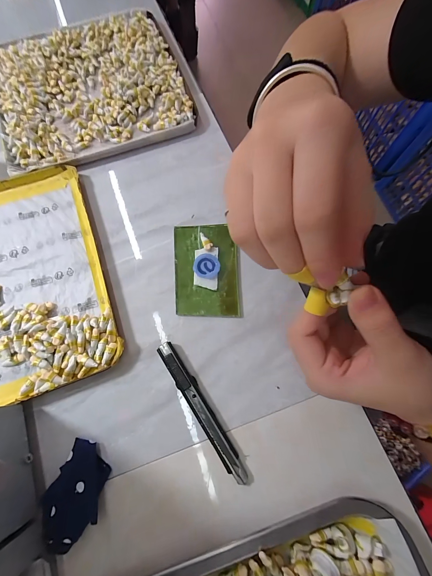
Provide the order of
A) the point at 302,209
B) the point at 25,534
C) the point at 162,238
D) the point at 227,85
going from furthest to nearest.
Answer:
the point at 227,85, the point at 162,238, the point at 25,534, the point at 302,209

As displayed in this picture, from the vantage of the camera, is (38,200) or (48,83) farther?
(48,83)

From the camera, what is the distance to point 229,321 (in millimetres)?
252

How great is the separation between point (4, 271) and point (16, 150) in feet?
0.495

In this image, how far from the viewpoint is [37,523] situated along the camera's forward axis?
0.176 m

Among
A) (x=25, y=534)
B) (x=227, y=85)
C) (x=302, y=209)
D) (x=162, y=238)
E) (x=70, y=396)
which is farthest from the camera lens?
(x=227, y=85)

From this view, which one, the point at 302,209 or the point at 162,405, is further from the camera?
the point at 162,405

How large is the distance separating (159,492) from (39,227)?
0.962ft

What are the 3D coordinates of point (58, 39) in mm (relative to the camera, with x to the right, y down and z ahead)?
(-217, -337, 354)

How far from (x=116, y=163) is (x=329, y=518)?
16.16 inches

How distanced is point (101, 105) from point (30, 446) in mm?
393

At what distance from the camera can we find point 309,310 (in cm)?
16.2

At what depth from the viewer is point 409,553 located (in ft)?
0.575

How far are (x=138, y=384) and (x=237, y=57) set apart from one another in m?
1.787

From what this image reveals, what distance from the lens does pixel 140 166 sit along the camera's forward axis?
31.3 cm

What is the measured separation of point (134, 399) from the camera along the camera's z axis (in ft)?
0.729

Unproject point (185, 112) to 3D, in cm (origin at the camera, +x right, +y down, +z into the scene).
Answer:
(-4.1, -21.8, 32.7)

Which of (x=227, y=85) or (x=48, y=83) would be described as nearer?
(x=48, y=83)

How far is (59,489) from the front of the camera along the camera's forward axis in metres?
0.190

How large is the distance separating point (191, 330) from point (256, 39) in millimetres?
1799

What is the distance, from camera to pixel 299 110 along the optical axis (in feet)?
0.382

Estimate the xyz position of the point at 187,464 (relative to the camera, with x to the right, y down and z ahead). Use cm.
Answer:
(-2.6, 15.4, 20.5)

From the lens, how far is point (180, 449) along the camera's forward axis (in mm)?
211
